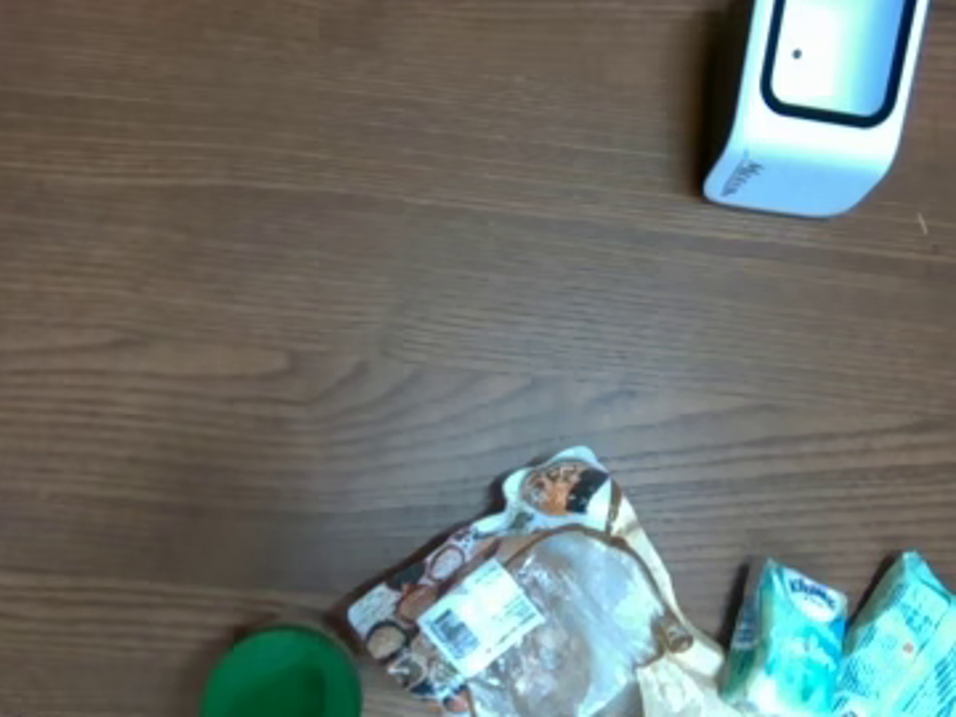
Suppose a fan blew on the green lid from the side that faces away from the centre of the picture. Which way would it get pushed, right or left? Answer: right
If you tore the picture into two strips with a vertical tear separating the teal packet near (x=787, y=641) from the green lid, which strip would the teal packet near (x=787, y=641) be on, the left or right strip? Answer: right
